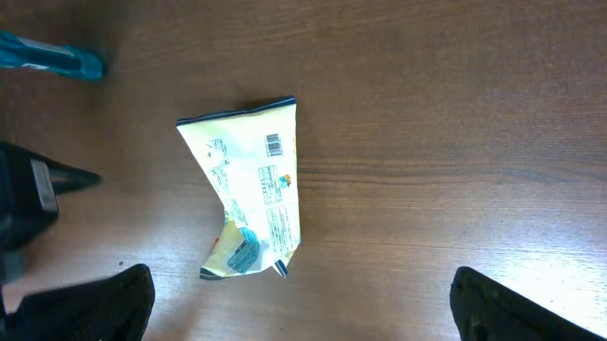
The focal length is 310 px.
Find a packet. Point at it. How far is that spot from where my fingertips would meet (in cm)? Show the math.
Where the fingertips would meet: pixel (300, 282), depth ≈ 9.5 cm
Packet: pixel (239, 140), depth ≈ 34.7 cm
Ahead = object depth − fingertip depth = 34.7 − 9.5 = 25.2 cm
Right of the fingertips ≈ -6.9 cm
Down from the fingertips ≈ -6.7 cm
Total distance = √(ahead² + right² + down²) = √(25.2² + (-6.9)² + (-6.7)²) = 27.0 cm
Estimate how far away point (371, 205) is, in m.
0.358
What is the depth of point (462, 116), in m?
0.317
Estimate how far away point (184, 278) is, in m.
0.455
